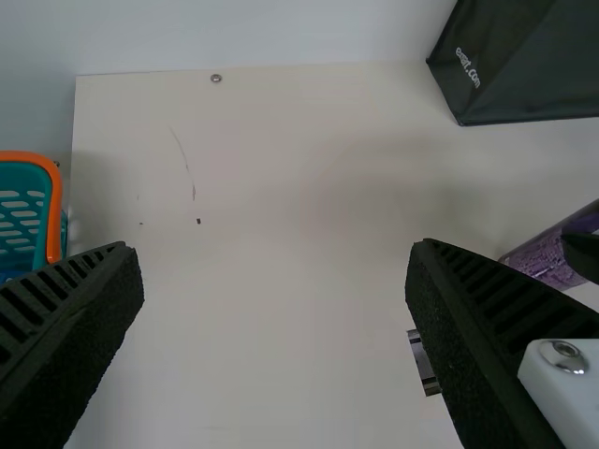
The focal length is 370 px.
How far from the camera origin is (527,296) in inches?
3.24

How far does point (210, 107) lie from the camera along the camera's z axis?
1.485ft

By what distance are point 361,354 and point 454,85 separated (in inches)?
14.60

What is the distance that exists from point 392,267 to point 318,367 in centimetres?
12.9

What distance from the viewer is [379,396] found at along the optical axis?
330 millimetres

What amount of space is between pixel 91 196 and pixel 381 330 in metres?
0.328

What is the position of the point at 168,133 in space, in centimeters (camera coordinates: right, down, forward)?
(-15.5, -10.0, 42.8)

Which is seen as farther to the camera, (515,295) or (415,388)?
(415,388)

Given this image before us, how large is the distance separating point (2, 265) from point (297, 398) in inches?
16.84

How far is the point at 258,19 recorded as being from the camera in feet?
1.419

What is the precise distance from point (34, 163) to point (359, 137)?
34.9cm

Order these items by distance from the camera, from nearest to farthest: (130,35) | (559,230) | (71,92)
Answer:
(559,230)
(130,35)
(71,92)

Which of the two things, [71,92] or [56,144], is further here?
[56,144]

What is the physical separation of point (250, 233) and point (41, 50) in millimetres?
321

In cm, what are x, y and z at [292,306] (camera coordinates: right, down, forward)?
(-0.7, 8.5, 35.6)

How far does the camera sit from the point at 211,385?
0.316 meters

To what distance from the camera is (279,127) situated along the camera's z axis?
0.453 meters

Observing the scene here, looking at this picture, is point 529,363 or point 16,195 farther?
point 16,195

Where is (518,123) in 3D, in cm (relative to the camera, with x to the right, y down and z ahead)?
(31.0, -13.6, 51.3)

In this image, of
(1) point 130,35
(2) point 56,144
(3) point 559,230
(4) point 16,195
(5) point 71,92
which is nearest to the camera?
(3) point 559,230

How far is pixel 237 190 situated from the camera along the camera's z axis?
40.6 cm

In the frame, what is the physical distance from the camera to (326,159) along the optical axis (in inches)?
17.31

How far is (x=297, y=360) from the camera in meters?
0.335
